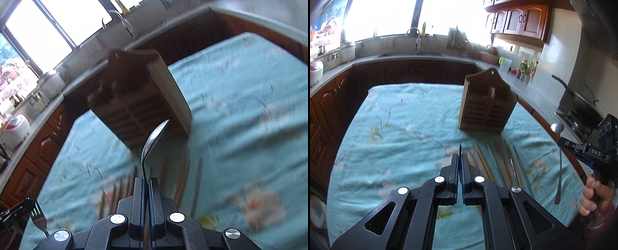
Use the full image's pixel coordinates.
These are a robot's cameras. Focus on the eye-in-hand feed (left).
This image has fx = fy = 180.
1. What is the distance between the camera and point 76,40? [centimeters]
It's about 187.8 centimeters away.
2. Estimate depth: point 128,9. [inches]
Estimated at 59.1 inches.
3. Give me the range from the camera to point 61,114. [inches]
55.6 inches.
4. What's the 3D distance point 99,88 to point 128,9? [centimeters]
About 157.2 centimeters apart.
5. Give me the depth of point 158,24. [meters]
Roughly 1.387 meters from the viewpoint.
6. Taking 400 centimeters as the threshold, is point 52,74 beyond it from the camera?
Nope.
